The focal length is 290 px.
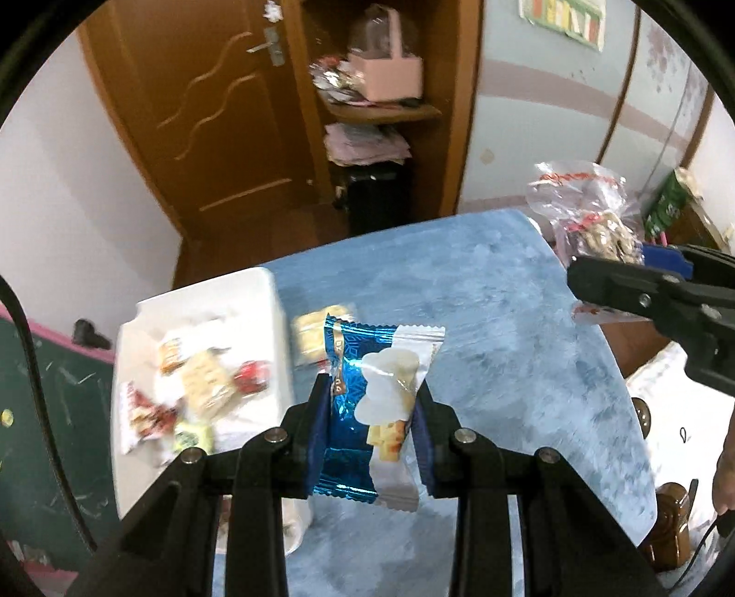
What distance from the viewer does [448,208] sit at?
92.3cm

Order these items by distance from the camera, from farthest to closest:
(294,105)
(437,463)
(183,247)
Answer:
(183,247) → (294,105) → (437,463)

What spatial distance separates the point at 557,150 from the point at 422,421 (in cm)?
114.8

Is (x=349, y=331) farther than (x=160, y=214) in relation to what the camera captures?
No

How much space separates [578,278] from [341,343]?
0.369ft

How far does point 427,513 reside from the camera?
247 mm

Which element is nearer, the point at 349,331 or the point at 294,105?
the point at 349,331

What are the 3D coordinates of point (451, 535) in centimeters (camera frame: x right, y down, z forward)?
(9.7, 26.8, 22.8)

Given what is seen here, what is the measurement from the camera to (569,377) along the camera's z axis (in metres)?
0.315

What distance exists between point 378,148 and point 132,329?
0.972m

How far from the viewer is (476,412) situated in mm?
307

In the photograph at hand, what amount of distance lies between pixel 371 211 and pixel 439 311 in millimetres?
849

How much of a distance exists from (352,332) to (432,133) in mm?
866

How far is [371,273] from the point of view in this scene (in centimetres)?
42.3

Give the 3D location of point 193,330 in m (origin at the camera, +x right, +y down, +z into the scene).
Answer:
(-0.273, 0.048, 0.383)

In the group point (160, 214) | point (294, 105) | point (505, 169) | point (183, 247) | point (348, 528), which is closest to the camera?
point (348, 528)

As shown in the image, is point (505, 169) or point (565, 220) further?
point (505, 169)

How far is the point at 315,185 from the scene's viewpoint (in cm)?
142.1

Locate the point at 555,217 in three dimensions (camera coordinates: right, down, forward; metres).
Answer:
(0.094, -0.041, 0.115)

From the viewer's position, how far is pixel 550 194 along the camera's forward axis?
12.0 cm

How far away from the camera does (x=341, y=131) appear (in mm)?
1027

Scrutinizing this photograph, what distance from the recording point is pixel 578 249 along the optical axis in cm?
10.7

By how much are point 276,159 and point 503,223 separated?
116.9 centimetres
